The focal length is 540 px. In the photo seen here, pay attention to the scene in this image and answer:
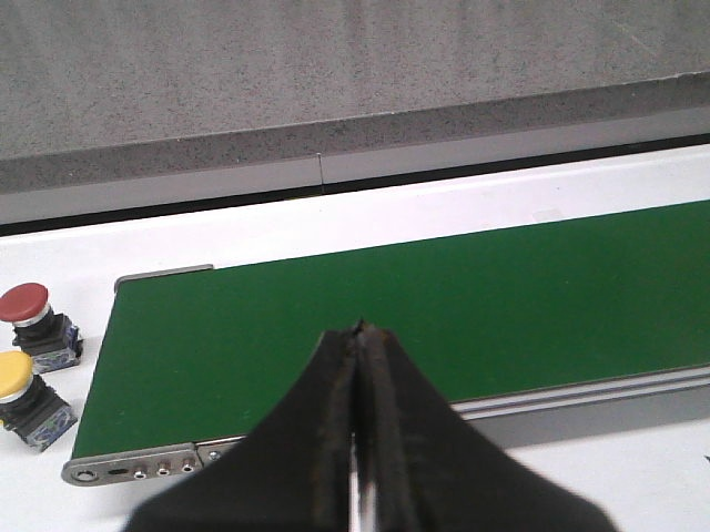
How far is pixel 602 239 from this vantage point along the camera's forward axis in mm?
431

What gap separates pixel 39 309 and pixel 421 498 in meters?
0.434

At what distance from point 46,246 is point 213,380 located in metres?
0.328

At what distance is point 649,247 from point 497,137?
0.220 metres

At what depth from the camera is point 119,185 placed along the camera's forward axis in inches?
22.74

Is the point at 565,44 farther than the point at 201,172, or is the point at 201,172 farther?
the point at 565,44

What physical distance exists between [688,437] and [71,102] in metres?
0.656

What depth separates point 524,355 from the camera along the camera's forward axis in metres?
0.358

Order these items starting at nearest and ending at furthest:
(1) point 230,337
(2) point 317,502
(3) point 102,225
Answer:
(2) point 317,502, (1) point 230,337, (3) point 102,225

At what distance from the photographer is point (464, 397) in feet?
1.117

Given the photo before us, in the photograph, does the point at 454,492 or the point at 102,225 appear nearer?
the point at 454,492

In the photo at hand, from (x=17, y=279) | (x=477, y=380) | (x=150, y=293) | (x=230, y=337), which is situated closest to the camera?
(x=477, y=380)

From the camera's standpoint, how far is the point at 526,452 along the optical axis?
38.2 cm

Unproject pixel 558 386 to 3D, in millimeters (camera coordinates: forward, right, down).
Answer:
(342, 127, 91)

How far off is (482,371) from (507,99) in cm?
31.1

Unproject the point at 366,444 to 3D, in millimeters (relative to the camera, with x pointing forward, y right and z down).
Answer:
(93, 2, 35)

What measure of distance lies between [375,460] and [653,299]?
368 mm

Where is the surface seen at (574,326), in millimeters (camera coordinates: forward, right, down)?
(372, 148, 58)

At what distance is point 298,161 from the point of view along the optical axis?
58.4 centimetres

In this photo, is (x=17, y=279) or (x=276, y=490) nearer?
(x=276, y=490)

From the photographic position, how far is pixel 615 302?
385 millimetres

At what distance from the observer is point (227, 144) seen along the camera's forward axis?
55.1 centimetres

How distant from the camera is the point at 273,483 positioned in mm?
64
